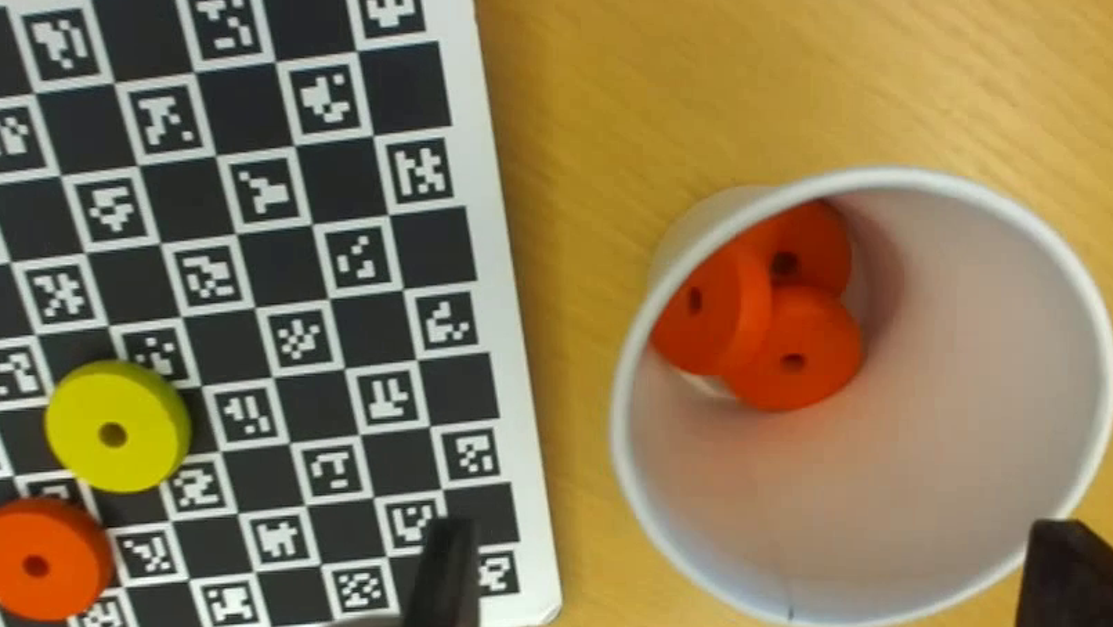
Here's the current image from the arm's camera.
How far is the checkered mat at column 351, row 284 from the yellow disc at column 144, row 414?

66mm

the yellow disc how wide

37mm

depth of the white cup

220mm

